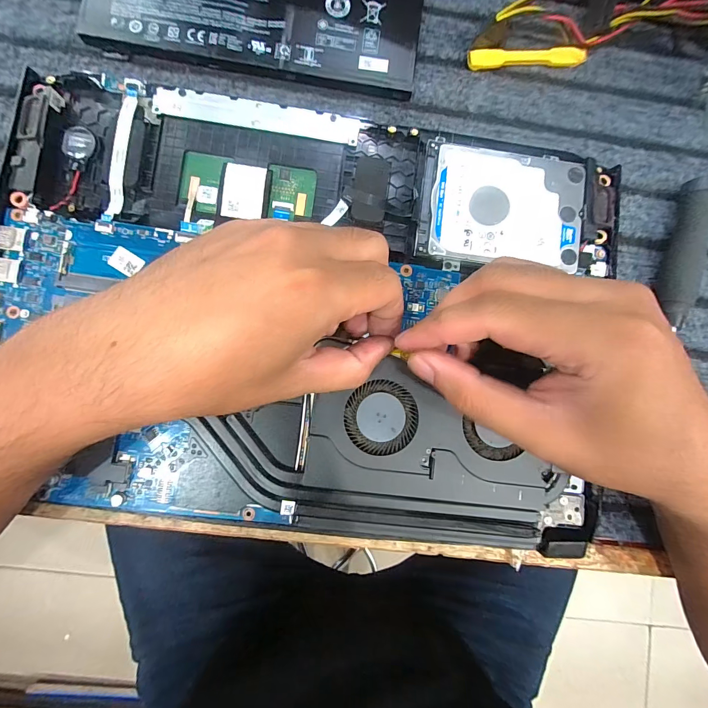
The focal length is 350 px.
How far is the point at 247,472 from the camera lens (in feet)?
0.63

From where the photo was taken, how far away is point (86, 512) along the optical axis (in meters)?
0.21

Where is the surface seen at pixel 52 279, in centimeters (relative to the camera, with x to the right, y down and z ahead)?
(-16.9, -4.2, 19.5)

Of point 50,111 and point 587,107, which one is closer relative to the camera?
point 50,111

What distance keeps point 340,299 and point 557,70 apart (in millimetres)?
255

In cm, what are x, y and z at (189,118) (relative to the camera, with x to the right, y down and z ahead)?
(-10.0, -14.3, 21.0)

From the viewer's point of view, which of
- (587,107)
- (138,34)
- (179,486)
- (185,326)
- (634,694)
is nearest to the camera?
(185,326)

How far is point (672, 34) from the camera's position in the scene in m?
0.24

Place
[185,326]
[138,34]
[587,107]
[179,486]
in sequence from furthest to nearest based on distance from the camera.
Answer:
[587,107] > [138,34] > [179,486] > [185,326]

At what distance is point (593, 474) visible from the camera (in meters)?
0.14

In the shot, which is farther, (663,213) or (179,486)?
(663,213)

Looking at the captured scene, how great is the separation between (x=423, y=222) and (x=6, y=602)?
1.38 m

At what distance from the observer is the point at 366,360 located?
169 mm

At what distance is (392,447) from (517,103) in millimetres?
245

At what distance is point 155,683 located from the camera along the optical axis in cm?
38.7

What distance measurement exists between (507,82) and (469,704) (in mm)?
448

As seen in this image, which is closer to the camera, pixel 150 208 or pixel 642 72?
pixel 150 208

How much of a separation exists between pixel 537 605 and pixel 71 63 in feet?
2.23

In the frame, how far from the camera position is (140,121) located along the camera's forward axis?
8.15 inches

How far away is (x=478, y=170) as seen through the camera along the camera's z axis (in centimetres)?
21.1

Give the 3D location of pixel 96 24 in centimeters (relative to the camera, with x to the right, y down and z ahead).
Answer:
(-15.9, -20.4, 21.4)

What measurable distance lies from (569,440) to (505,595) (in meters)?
0.41

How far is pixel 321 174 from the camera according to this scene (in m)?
0.21
